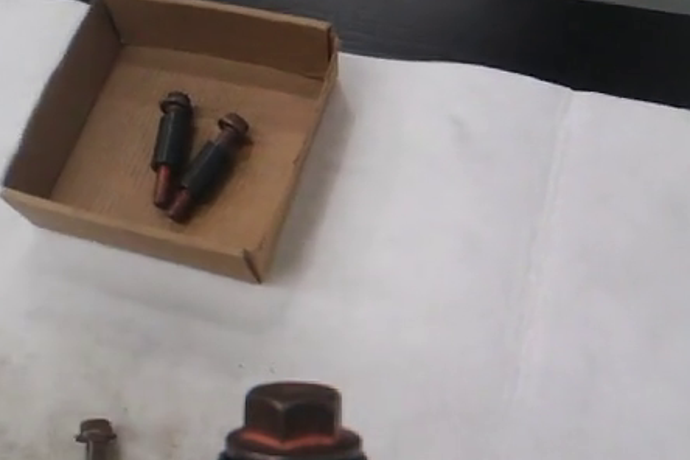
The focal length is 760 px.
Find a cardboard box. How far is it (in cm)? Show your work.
Position in the image: (80, 179)
Edges: (138, 250), (203, 2)
Size in pixels = √((203 - 138)² + (250 - 2)²) = 256 px
True size ≈ 15.8 cm
Distance = focal length × true size / size in pixels = 760 × 15.8 / 256 = 46.9 cm
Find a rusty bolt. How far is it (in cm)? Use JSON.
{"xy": [289, 428], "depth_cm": 11.1}
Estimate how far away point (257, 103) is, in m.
0.479
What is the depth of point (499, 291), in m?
0.410
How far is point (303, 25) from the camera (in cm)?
44.7
